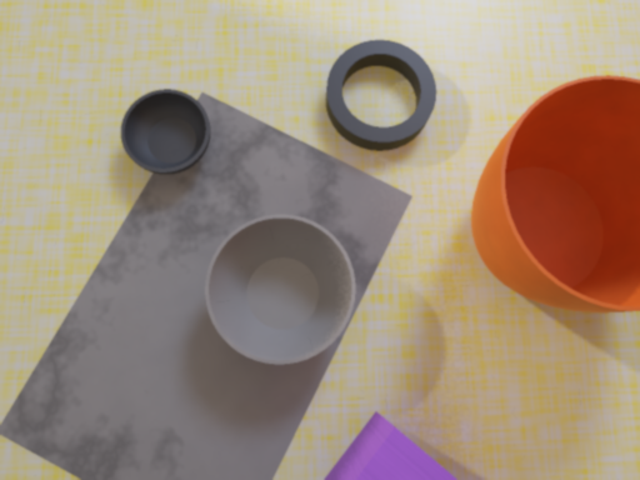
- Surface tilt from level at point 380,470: 0 deg
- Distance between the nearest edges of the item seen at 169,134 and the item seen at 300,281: 8.3 centimetres
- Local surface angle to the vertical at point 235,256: 29 deg
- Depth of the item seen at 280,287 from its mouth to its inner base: 5.0 centimetres
